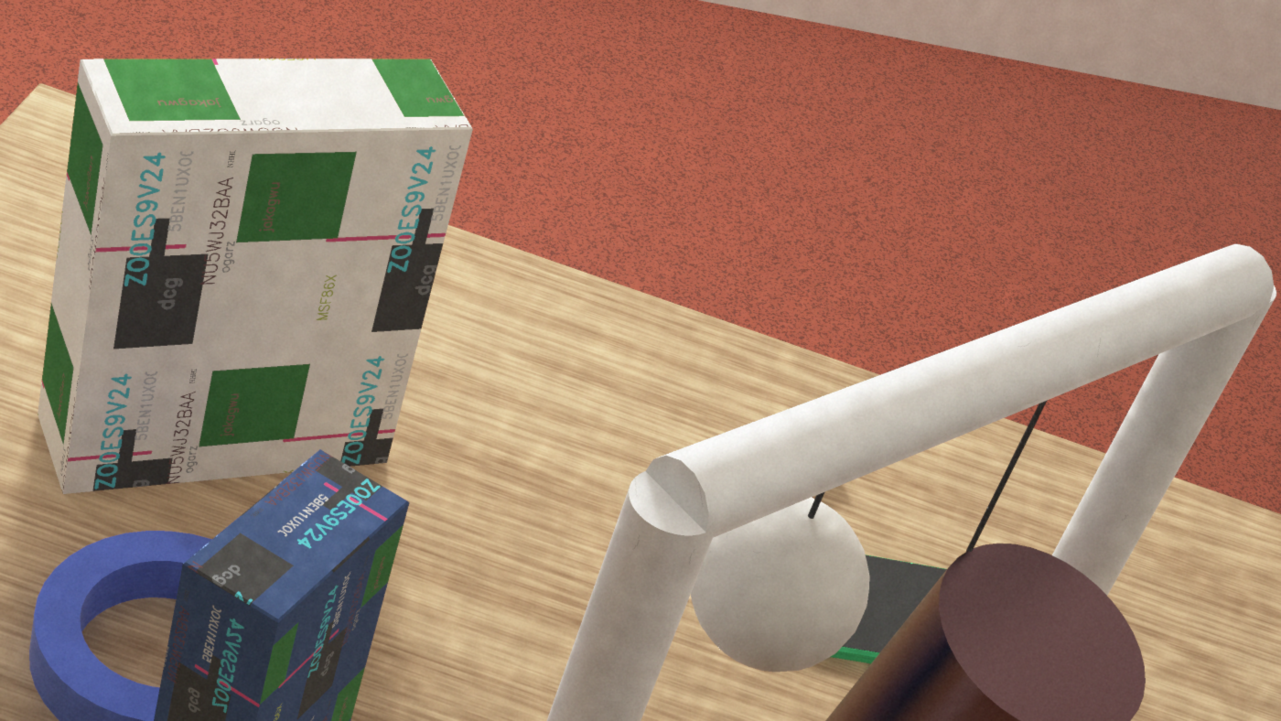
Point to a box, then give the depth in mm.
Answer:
[242,263], 956 mm

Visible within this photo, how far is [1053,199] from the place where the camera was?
10.403ft

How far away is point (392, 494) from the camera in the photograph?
31.53 inches

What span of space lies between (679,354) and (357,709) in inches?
13.65

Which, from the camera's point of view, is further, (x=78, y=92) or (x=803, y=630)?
(x=78, y=92)

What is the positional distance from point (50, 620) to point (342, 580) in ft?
0.660

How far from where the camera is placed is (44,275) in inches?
44.31

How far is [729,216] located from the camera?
114.19 inches

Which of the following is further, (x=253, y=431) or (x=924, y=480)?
(x=924, y=480)

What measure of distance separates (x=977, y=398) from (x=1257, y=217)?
109.85 inches

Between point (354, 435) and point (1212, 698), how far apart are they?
0.467 meters

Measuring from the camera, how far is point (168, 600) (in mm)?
971

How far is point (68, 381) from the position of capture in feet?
3.213

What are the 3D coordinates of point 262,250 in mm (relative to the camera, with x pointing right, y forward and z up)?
(-171, 955, 50)

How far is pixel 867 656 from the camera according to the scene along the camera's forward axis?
105.6 centimetres

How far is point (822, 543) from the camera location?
0.648 meters

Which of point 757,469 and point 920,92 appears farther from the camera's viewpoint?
point 920,92

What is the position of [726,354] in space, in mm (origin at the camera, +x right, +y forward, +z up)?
(50, 1232, 3)
